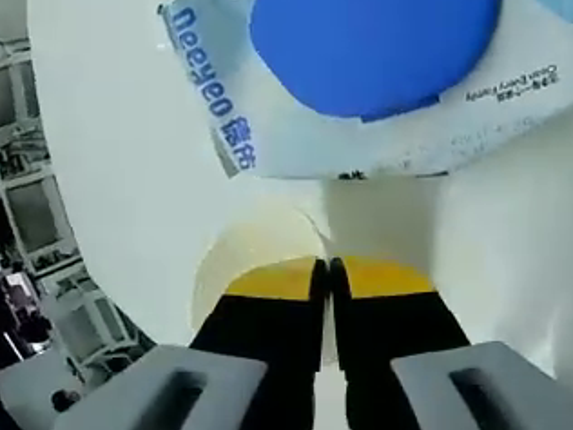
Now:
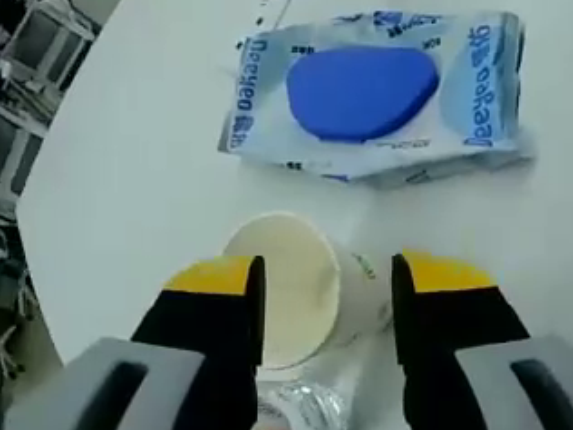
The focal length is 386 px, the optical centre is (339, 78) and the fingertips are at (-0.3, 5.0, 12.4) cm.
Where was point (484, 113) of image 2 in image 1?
out of view
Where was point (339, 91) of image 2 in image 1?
[349, 25]
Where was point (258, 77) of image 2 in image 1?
[212, 62]
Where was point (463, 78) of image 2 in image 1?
out of view
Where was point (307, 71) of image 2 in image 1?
[275, 14]
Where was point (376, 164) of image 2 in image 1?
[483, 137]
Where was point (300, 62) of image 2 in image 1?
[257, 4]
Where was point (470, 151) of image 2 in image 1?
out of view
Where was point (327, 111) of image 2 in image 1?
[349, 71]
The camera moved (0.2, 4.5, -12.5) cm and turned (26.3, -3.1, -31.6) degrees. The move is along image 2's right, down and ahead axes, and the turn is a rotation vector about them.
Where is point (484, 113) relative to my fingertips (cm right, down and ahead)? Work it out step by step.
Match in image 1: out of view, so can't triangulate
Depth ≈ 20.9 cm
Right of the camera ≈ 8.3 cm
Down from the camera ≈ 2.0 cm
Offset = (right, down, depth) - fingertips = (8.3, 2.0, 20.9) - (-0.3, 5.0, 12.4) = (8.6, -3.0, 8.5) cm
Between the fingers? no
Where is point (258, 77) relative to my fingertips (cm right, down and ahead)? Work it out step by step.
Match in image 1: (212, 62)
Lens distortion: small
Corrected for the turn = (212, 62) rotated by (-26.3, 3.1, 31.6) degrees = (207, 174)
Disparity in y = 174 - 77 = 97 px
Pixels from centre = 174 - 78 = 96 px
Depth = (focal length × move down - pixels from centre × move ahead) / disparity = (386 × 4.5 - 96 × (-12.5)) / 97 = (1737 - (-1200)) / 97 = 2937 / 97 = 30.3 cm
Right of the camera = (x - centre x) × depth / focal length = (258 - 339) × 30.3 / 386 = -6.4 cm
Down from the camera = (y - centre y) × depth / focal length = (77 - 78) × 30.3 / 386 = -0.1 cm
Offset = (right, down, depth) - fingertips = (-6.4, -0.1, 30.3) - (-0.3, 5.0, 12.4) = (-6.1, -5.1, 17.9) cm
Between the fingers? no
